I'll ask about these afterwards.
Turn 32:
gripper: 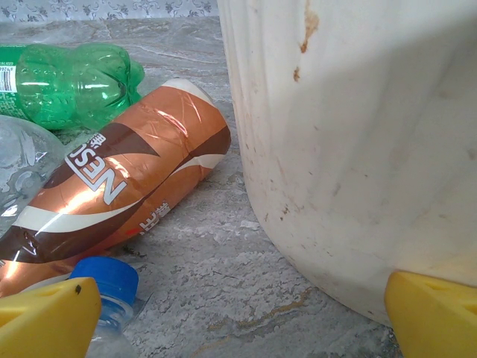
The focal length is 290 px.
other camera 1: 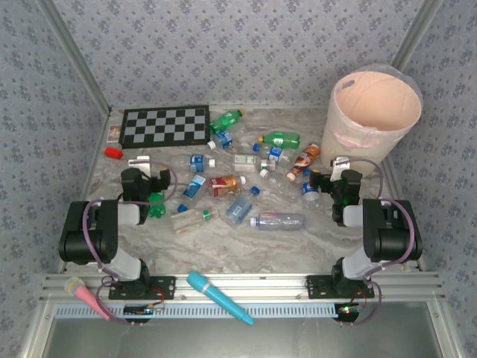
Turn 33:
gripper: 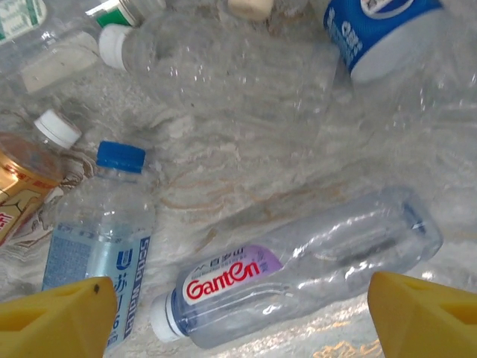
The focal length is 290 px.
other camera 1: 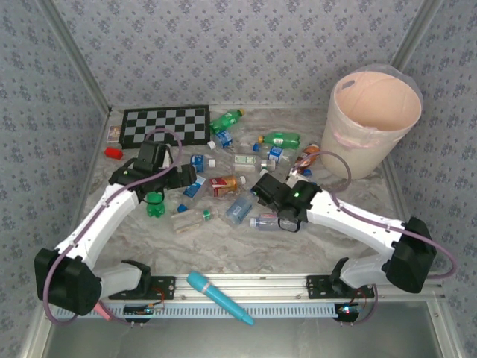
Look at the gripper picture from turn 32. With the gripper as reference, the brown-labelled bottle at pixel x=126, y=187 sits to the left.
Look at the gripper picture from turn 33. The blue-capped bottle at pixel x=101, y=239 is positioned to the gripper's left.
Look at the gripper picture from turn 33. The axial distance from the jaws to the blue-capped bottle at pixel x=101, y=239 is 3.2 in.
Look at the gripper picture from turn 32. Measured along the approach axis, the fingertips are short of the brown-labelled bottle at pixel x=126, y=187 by 2.0 in.
